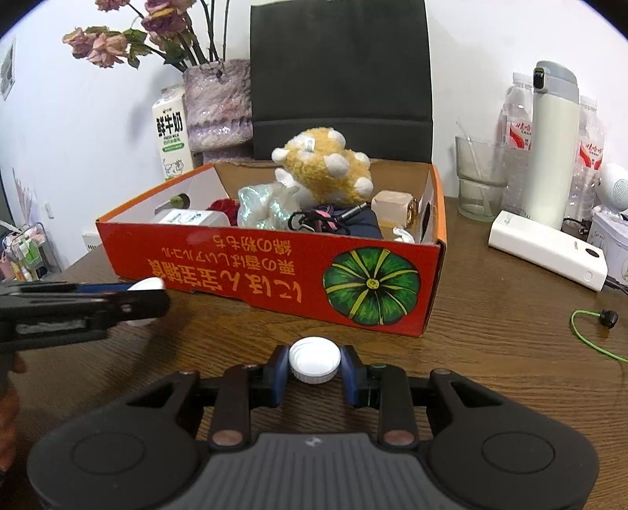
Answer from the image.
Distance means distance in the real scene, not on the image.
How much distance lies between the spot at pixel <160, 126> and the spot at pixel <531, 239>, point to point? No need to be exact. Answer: About 60 cm apart.
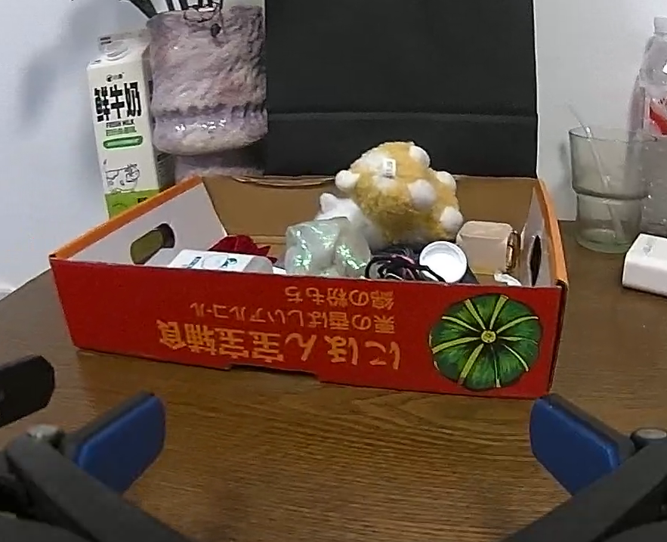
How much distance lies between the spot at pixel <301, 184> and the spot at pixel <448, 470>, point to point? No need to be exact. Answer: About 34 cm apart.
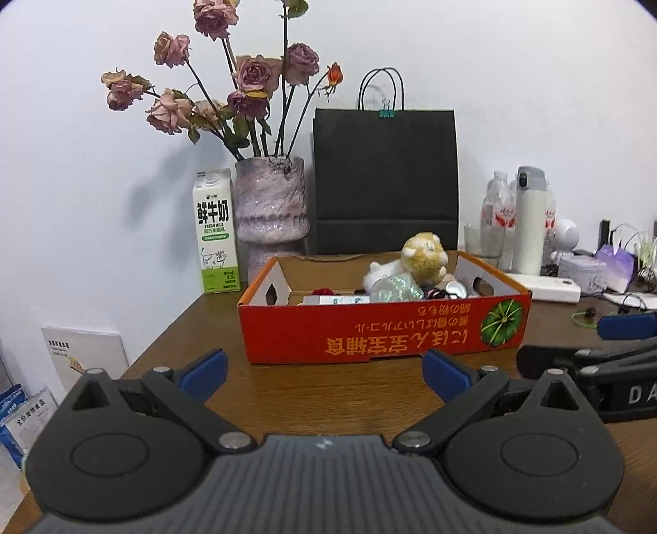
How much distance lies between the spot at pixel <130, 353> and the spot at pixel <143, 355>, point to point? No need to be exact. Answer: About 53 cm apart.
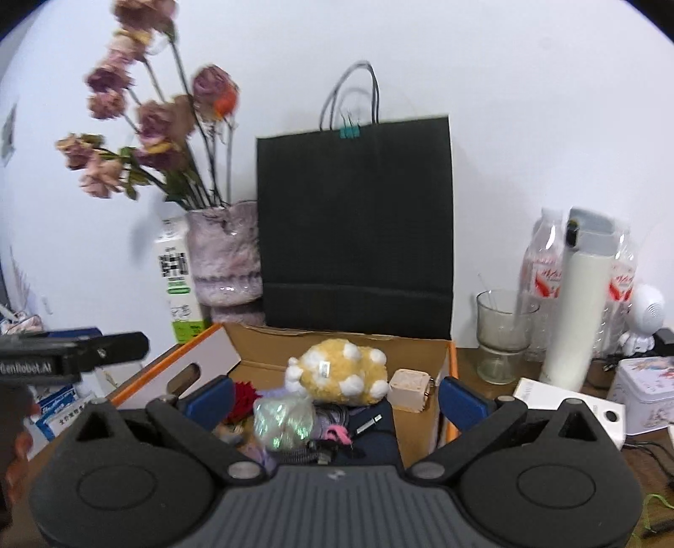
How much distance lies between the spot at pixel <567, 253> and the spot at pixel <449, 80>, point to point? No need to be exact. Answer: About 29 cm apart.
